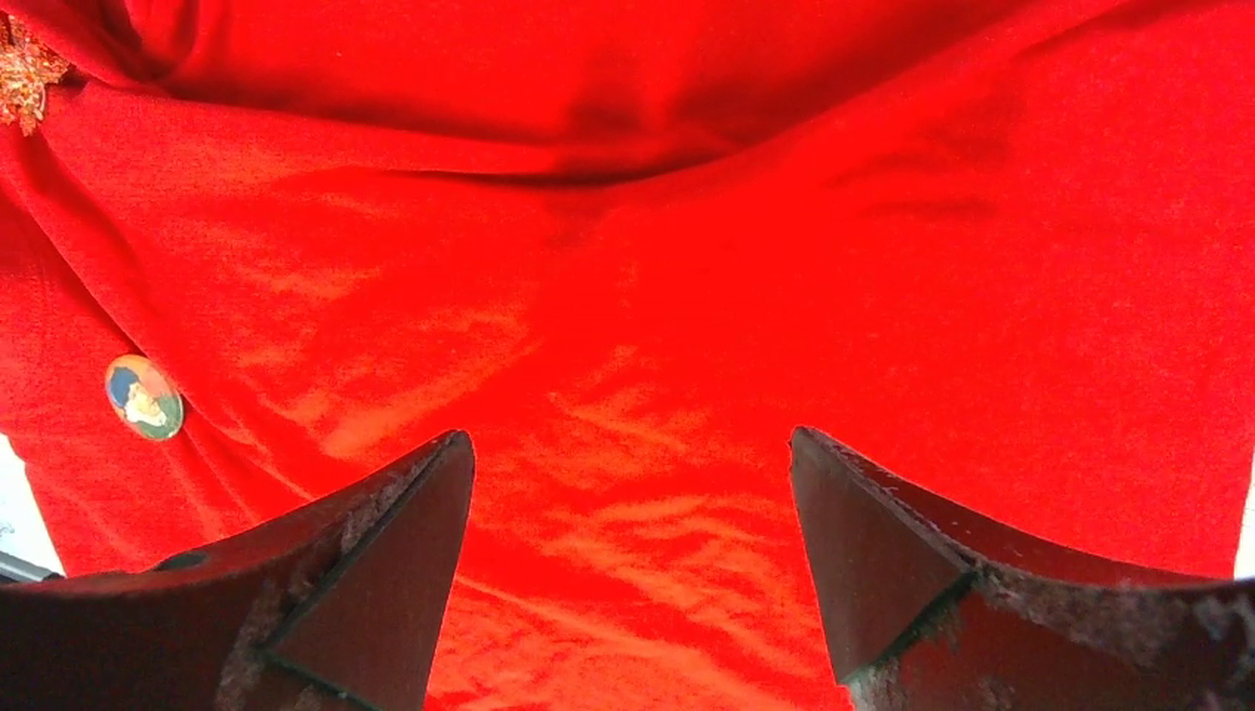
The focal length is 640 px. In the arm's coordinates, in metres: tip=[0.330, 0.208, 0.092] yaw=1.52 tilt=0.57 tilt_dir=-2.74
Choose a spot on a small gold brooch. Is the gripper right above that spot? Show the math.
Small gold brooch: pixel (33, 67)
Where the gripper would land: (693, 336)
Error right in the image: about -0.244 m
Error up in the image: about 0.090 m
Image right, in the arm's axes = (cos(yaw), sin(yaw)) = (cos(1.52), sin(1.52)) = (0.051, 0.999)
Image up, in the arm's axes = (-sin(yaw), cos(yaw)) = (-0.999, 0.051)
Move = error right * image right + error up * image up = -0.244 * (0.051, 0.999) + 0.090 * (-0.999, 0.051) = (-0.102, -0.239) m
Goal = tip + move = (0.330, 0.208) + (-0.102, -0.239) = (0.228, -0.031) m
Length of the move = sqrt((-0.102)^2 + (-0.239)^2) = 0.260 m
Lined up (within 0.02 m)? 0.260 >= 0.02, so no
